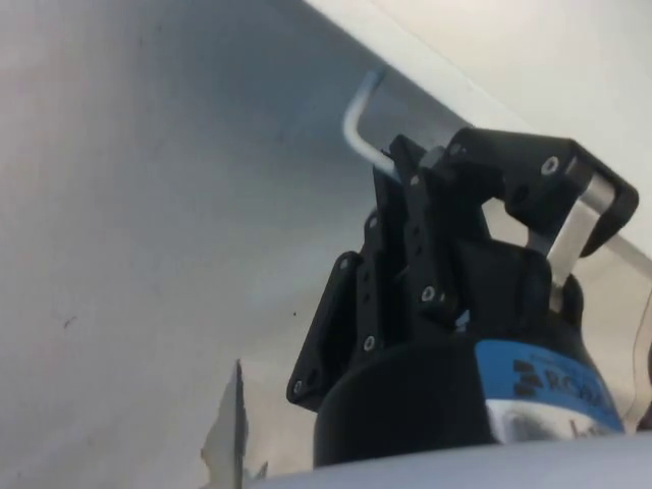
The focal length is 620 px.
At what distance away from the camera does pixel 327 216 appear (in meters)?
0.548

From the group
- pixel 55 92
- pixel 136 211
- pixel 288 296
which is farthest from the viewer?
pixel 288 296

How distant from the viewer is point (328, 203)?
544 millimetres

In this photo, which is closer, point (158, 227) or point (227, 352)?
point (158, 227)

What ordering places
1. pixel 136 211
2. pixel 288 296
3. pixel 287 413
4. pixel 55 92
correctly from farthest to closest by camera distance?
pixel 287 413
pixel 288 296
pixel 136 211
pixel 55 92

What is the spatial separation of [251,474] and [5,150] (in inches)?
14.63

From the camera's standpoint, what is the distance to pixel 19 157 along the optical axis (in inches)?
19.73

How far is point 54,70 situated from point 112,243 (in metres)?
0.145

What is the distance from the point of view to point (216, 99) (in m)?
0.504

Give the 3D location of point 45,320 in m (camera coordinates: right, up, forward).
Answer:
(-0.249, -0.057, 0.549)

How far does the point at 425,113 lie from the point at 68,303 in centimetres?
35.0

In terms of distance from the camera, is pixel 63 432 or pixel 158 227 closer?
pixel 158 227

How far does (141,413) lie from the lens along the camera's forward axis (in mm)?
589

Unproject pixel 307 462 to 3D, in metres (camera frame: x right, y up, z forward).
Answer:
(-0.021, -0.208, 0.626)

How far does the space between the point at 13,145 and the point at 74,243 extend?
9.1cm

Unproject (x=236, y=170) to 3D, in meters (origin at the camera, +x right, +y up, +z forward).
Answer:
(-0.078, 0.072, 0.525)

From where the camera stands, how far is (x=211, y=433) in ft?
1.985

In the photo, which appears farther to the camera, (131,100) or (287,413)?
(287,413)

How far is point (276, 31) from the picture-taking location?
0.492m

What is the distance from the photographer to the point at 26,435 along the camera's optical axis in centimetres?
58.3

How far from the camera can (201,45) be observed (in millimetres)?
489

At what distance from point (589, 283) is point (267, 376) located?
1.058 ft

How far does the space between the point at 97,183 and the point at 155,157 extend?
53 mm
